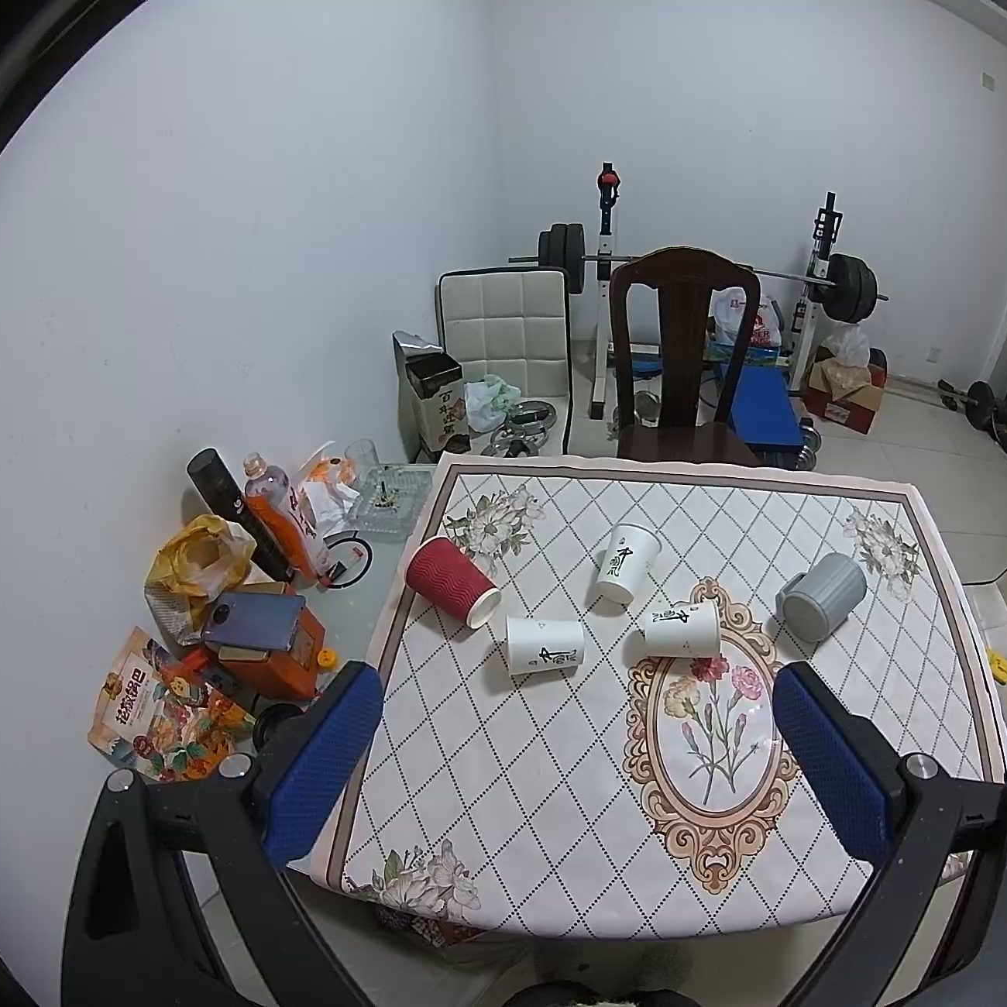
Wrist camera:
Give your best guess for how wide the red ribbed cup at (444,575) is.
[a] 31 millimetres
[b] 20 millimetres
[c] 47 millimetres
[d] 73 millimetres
d
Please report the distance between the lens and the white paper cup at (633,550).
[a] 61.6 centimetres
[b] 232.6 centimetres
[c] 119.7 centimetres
a
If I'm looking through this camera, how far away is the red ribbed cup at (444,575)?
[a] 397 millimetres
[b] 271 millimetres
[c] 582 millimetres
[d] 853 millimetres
c
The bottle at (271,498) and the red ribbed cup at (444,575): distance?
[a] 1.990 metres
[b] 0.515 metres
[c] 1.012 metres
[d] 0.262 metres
d
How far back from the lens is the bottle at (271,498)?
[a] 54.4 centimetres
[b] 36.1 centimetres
a
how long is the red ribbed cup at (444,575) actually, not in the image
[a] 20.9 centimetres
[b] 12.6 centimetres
b
